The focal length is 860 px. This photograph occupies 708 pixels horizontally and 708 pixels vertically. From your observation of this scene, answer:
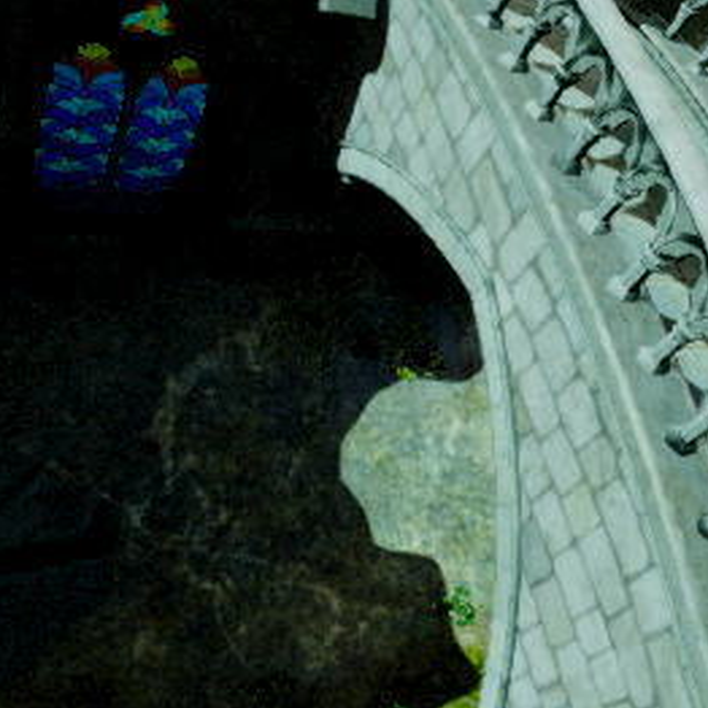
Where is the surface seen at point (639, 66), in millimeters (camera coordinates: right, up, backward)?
(2281, 2327, -6535)

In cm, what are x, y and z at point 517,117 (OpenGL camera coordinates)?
(149, 215, -762)

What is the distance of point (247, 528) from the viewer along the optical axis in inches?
492

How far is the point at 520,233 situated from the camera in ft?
25.4

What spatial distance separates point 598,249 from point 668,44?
181 inches

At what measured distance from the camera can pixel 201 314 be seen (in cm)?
1333

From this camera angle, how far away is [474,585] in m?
12.7

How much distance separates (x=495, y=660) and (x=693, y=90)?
21.8 feet

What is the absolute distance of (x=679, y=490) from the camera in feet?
20.3

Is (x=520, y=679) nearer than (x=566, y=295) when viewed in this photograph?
No

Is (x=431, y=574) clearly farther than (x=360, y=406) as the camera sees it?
No

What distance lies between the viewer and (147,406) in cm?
1265

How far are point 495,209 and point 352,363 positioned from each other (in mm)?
6378

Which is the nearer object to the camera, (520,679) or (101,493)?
(520,679)

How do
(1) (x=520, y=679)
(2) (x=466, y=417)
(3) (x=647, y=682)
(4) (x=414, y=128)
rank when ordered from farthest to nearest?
(2) (x=466, y=417), (4) (x=414, y=128), (1) (x=520, y=679), (3) (x=647, y=682)

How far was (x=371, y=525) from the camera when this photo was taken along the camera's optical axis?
12974mm

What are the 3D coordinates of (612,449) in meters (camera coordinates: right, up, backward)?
(2.08, -0.78, -6.75)

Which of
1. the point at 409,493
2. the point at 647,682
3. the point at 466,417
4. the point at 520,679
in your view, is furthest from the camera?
the point at 466,417

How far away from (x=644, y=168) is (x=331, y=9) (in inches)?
177

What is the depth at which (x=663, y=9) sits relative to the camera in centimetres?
1164

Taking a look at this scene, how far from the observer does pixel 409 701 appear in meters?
11.4

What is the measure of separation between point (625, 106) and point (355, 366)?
8078mm

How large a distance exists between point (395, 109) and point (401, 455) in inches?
231
